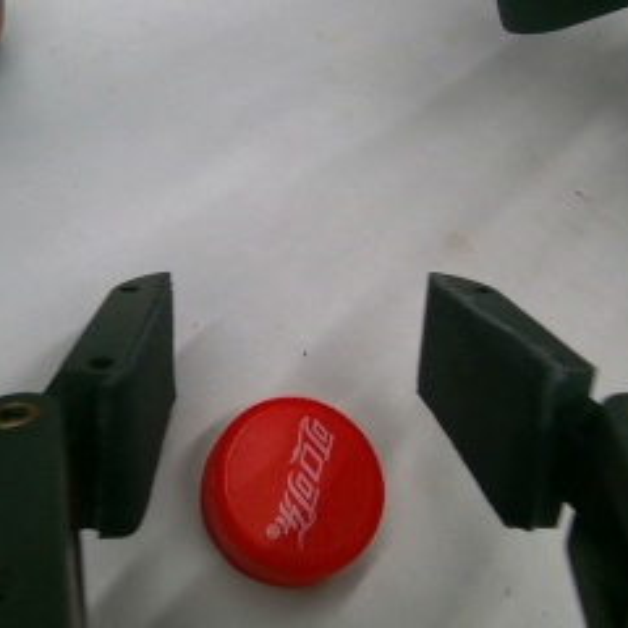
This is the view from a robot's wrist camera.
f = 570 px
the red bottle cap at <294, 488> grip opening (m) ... 0.03
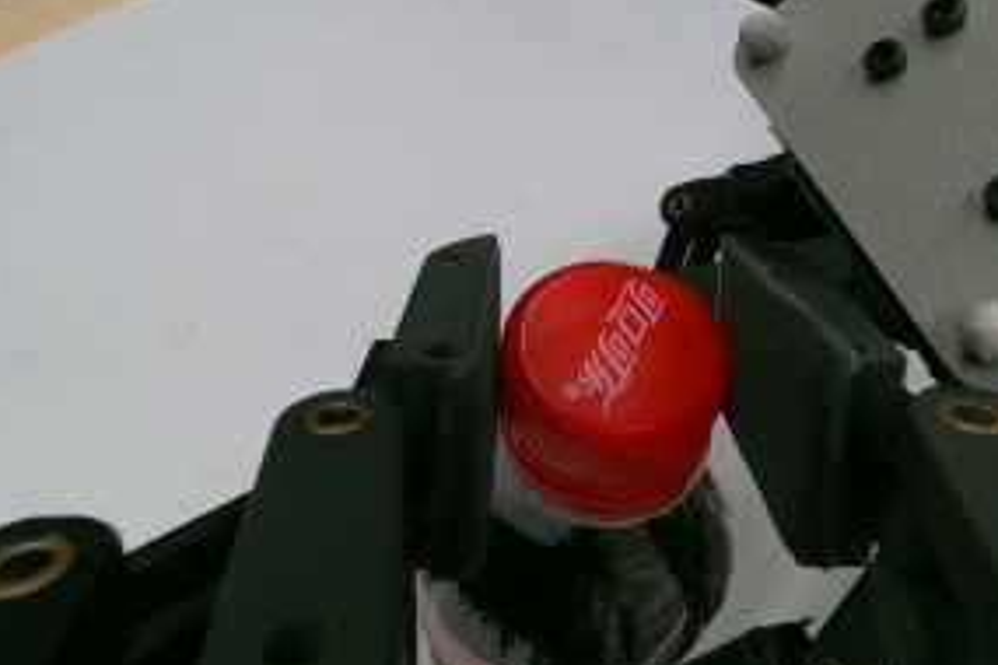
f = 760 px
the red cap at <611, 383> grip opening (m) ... 0.03
